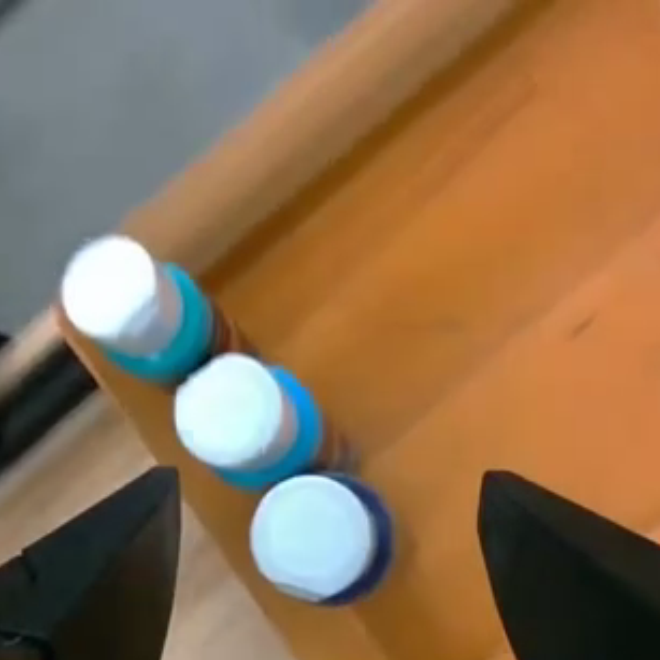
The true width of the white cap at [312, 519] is one inch.
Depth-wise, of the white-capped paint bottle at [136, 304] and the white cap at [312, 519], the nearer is the white cap.
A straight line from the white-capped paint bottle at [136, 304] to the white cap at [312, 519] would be three inches long.
